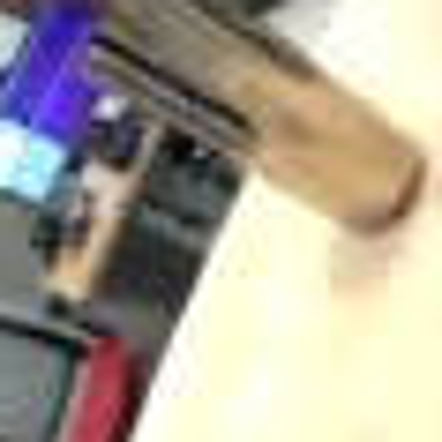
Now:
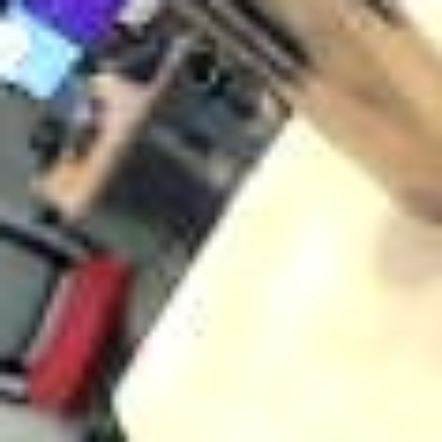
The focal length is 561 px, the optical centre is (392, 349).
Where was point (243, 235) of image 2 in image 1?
[221, 286]
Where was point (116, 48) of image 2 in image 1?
[96, 142]
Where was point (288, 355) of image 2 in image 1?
[266, 382]
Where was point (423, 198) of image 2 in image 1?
[354, 214]
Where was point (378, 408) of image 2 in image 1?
[343, 409]
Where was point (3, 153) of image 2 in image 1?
[8, 257]
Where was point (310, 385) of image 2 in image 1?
[286, 403]
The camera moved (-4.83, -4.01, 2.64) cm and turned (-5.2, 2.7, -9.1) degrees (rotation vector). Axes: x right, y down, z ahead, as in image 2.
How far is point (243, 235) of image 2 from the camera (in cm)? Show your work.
Match in image 1: (221, 286)
Lens distortion: small
Corrected for the turn = (221, 286) rotated by (5.2, -2.7, 9.1) degrees = (205, 203)
Shift in x = 205 - 243 = -38 px
Pixels from centre = 205 - 392 = -187 px
Depth = (focal length * move right - pixels from centre * move ahead) / shift = (561 * (-4.83) - (-187) * 2.64) / (-38) = (-2709.63 - (-493.68)) / (-38) = -2215.95 / (-38) = 58.3 cm
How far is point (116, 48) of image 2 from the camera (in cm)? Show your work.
Match in image 1: (96, 142)
Lens distortion: too large to triangulate
Estimated depth: about 151.4 cm
